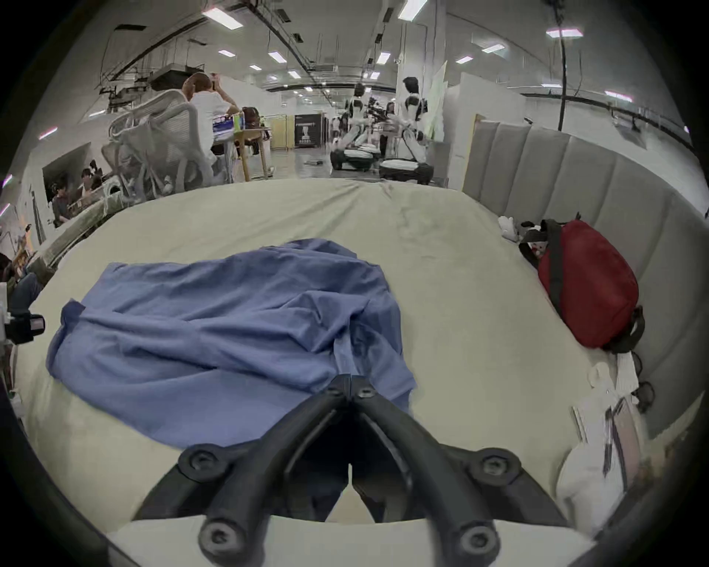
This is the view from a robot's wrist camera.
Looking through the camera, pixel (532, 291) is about 12.1 inches away.
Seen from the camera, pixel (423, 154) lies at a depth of 91.9 inches.
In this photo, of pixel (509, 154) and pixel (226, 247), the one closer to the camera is pixel (226, 247).
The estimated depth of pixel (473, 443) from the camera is 5.4 inches.
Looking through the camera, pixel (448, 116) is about 86.1 inches away.
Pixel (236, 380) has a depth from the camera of 6.1 inches.
